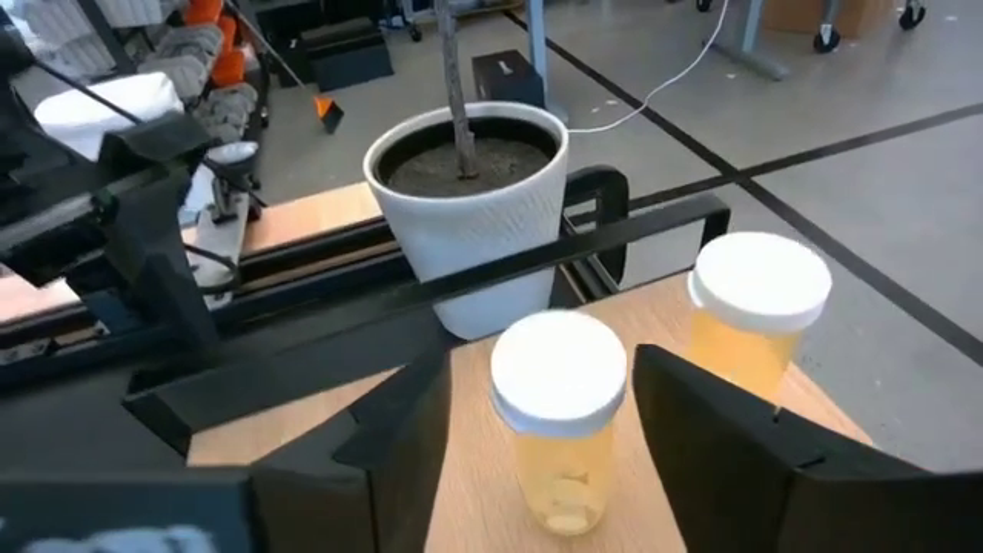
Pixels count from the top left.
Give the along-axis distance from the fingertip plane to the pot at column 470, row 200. 17.5 centimeters
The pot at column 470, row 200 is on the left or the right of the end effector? left
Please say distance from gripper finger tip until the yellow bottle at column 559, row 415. 2.0 centimeters
